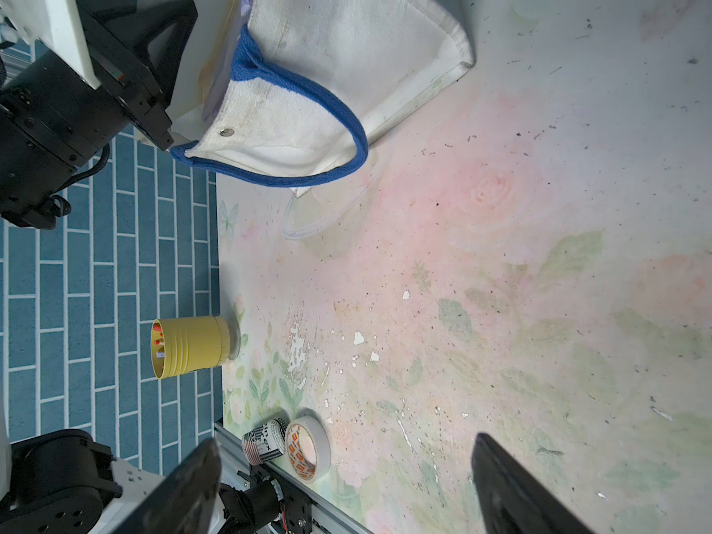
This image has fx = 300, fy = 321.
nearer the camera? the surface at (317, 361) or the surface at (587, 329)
The surface at (587, 329).
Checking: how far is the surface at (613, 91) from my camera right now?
25.2 cm.
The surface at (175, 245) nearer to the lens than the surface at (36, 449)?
No.
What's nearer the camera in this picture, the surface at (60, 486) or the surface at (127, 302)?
The surface at (60, 486).
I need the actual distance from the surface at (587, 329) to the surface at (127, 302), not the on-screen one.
80.6 cm.
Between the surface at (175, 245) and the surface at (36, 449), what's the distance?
54.4 cm.
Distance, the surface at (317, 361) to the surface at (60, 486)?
31.5 cm.
